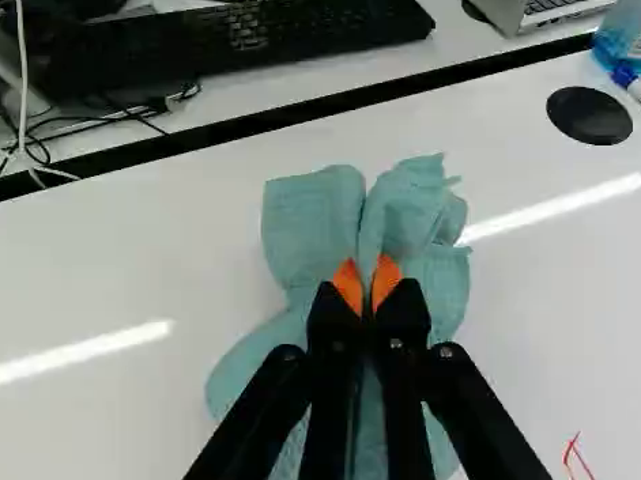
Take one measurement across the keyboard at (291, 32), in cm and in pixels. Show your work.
True size ≈ 43.3 cm
Endpoints: (48, 66), (428, 14)
Size in pixels = √((428 − 48)² + (66 − 14)²) = 384 px
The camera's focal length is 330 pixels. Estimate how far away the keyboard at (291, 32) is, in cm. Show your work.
Distance from the camera = focal length × true size / size in pixels = 330 × 43.3 / 384 = 37.2 cm
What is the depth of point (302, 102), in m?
0.36
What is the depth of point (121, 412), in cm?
21.4
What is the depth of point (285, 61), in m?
0.39
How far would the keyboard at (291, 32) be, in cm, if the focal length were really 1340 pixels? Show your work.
Distance from the camera = focal length × true size / size in pixels = 1340 × 43.3 / 384 = 151.1 cm
